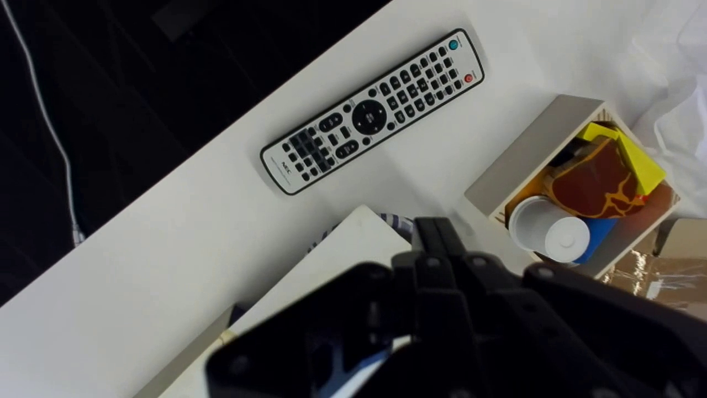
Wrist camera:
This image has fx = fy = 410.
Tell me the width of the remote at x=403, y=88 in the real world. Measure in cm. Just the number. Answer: 4.7
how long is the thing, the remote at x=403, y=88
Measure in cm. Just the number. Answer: 20.7
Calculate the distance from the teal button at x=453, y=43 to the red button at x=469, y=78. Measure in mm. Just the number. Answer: 32
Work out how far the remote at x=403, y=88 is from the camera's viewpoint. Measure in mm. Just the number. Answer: 346
